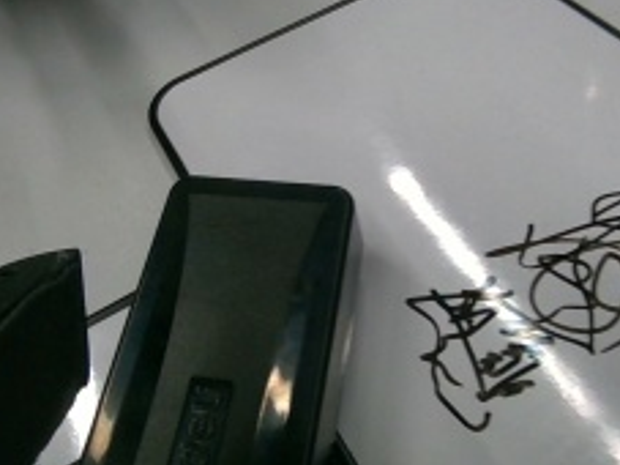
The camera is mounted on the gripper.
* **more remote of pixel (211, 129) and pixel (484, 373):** Pixel (211, 129)
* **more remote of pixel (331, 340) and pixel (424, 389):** Pixel (424, 389)
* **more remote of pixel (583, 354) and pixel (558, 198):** Pixel (558, 198)
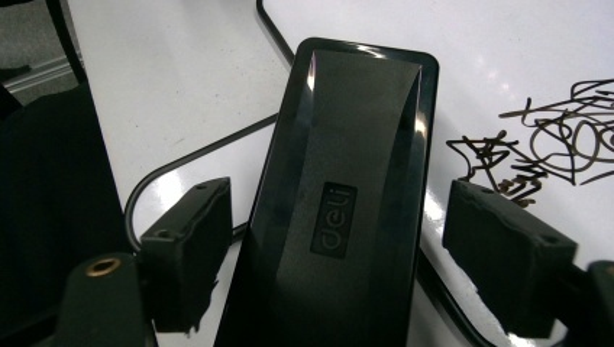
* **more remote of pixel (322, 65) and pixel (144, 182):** Pixel (144, 182)
